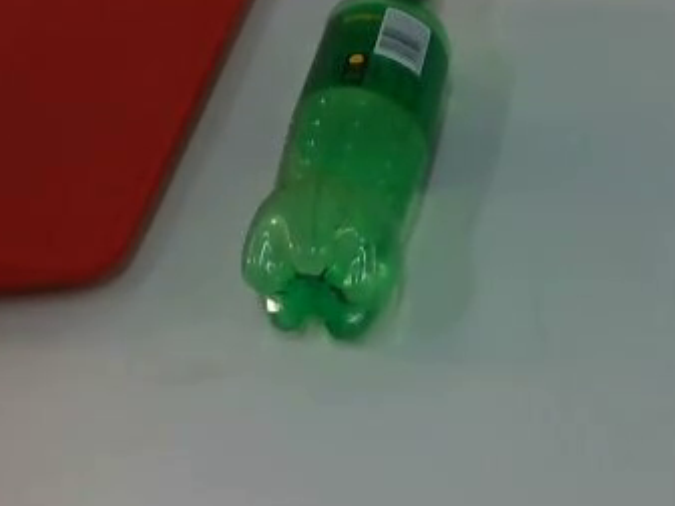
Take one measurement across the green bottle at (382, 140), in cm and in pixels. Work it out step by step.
Real size ≈ 6.2 cm
Opposite edges: (294, 117), (432, 154)
Size in pixels = sqrt((432 - 294)^2 + (154 - 117)^2) = 143 px
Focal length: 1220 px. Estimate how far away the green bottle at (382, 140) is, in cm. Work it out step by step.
Distance from the camera = focal length * real size / size in pixels = 1220 * 6.2 / 143 = 52.9 cm
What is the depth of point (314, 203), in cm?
49.1
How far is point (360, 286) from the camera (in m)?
0.485
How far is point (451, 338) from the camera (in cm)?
50.7
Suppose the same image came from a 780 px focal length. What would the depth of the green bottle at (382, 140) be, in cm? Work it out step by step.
Distance from the camera = focal length * real size / size in pixels = 780 * 6.2 / 143 = 33.8 cm
